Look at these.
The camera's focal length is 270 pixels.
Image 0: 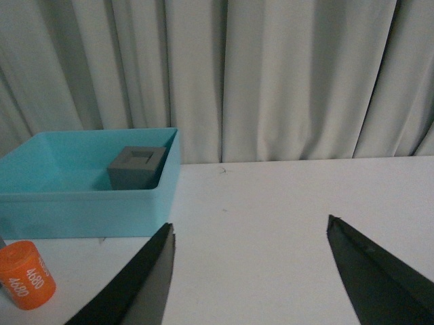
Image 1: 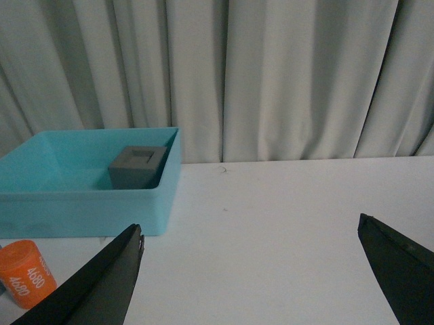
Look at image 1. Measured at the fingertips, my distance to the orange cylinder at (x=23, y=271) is 339mm.
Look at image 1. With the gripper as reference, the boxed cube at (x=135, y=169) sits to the left.
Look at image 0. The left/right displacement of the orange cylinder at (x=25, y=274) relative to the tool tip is 239mm to the left.
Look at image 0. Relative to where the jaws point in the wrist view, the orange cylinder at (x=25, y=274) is 203mm down.
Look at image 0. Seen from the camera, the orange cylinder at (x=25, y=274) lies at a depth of 320mm.
